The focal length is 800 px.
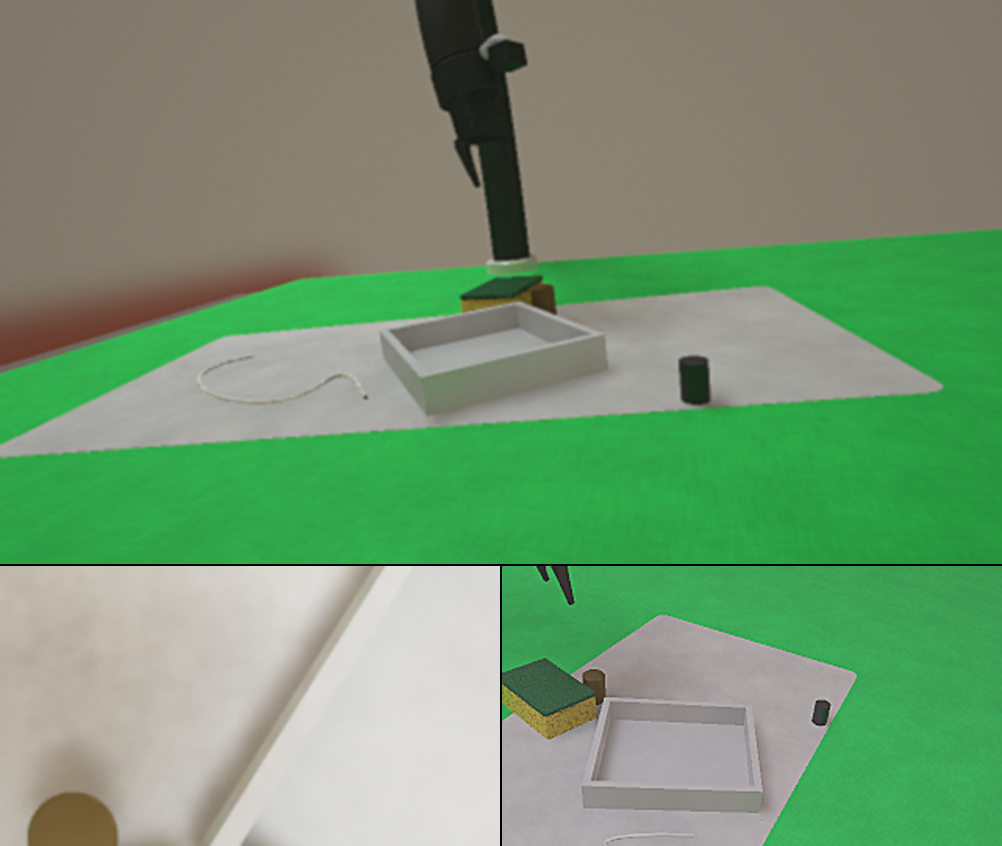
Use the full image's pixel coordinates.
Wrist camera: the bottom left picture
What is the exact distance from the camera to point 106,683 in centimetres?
26.8

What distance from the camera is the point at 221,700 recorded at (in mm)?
274

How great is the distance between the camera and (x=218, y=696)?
275 millimetres

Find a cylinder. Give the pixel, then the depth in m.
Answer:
[71,837], 0.221 m

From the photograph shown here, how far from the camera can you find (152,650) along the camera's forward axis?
27.3 cm

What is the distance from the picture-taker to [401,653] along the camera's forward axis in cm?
28.6

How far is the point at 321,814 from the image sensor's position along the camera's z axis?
0.271 metres

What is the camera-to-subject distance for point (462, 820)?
279 millimetres
